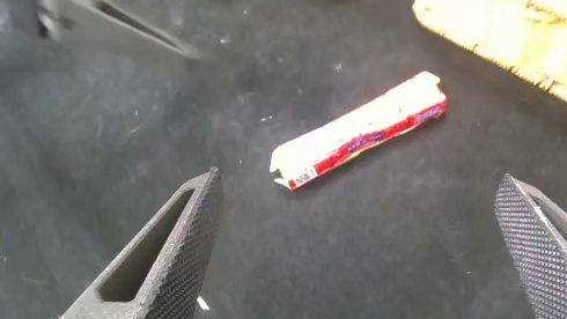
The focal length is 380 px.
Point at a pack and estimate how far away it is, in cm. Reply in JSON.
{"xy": [359, 131], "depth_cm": 26.6}
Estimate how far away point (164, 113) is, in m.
0.330
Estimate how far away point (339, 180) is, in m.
0.276
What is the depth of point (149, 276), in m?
0.089
